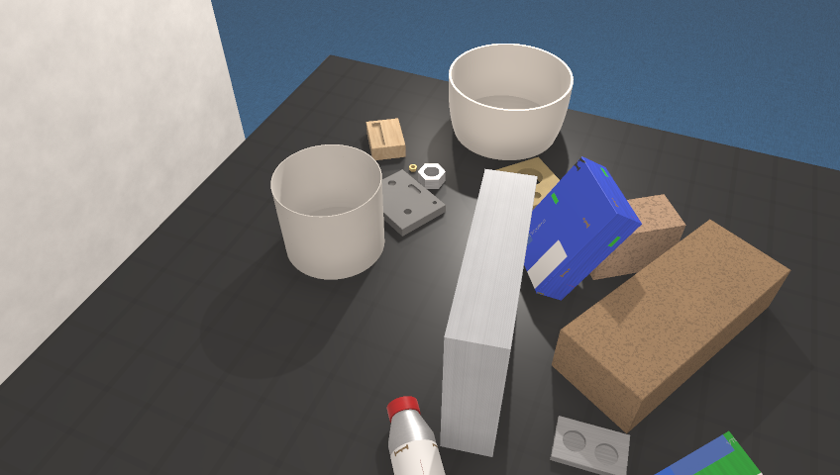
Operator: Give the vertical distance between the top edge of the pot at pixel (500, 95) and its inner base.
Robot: roughly 8.3 cm
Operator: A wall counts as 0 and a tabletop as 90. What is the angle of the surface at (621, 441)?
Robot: roughly 90°
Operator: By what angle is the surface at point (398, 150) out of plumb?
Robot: roughly 2°
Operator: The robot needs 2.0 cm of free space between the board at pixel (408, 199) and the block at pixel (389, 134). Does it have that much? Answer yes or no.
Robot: yes
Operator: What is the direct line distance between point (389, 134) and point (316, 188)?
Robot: roughly 16.3 cm
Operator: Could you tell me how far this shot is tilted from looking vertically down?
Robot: roughly 44°
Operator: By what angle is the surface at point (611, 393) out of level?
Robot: roughly 90°
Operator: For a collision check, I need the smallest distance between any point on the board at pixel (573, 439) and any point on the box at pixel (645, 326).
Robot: roughly 0.4 cm
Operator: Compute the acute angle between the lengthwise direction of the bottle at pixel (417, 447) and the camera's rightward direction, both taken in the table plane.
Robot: roughly 76°
